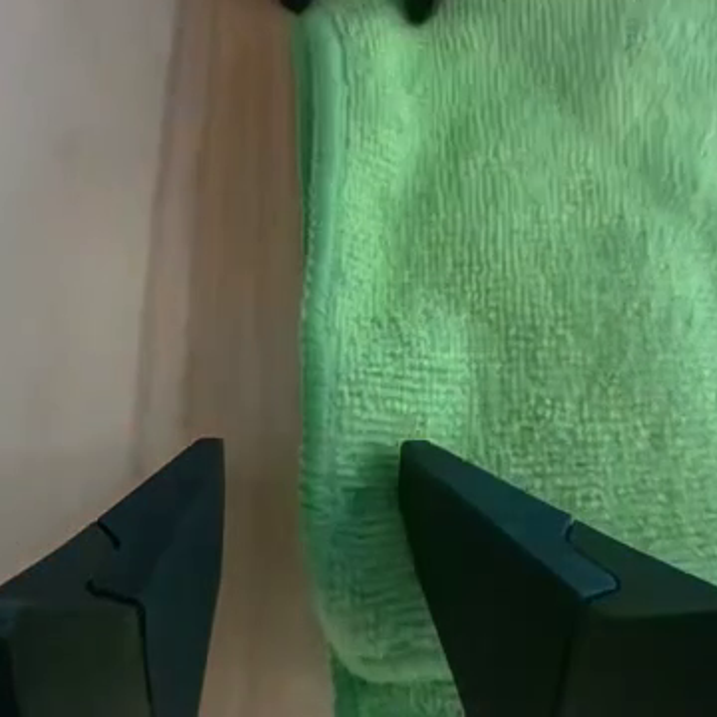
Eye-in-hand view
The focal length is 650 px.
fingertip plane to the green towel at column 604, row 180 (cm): 3.3
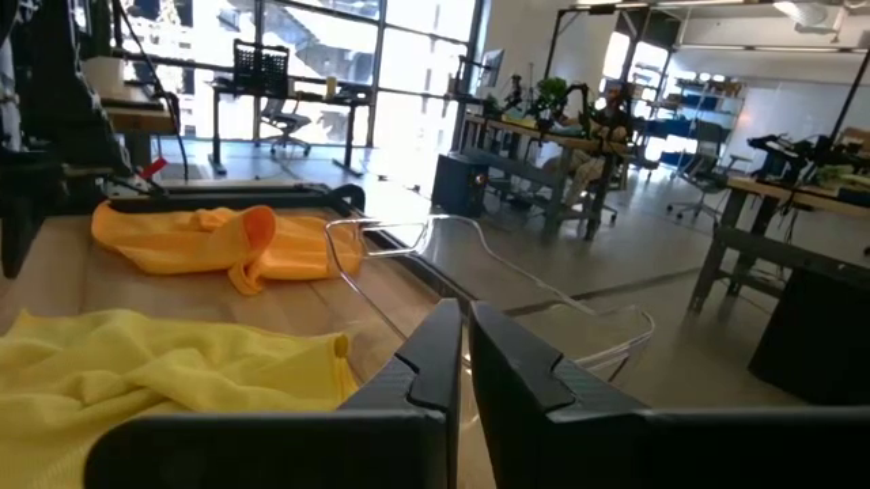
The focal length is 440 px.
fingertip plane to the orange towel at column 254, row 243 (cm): 36.6
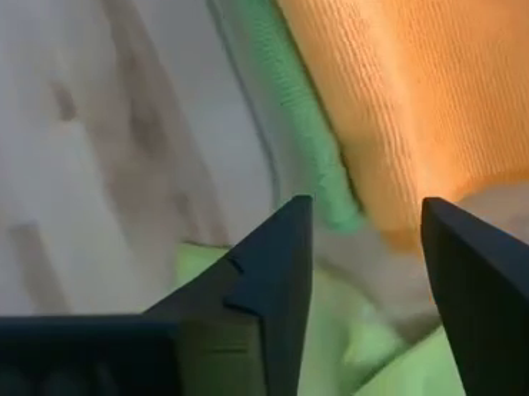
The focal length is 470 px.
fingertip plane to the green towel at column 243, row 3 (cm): 8.2
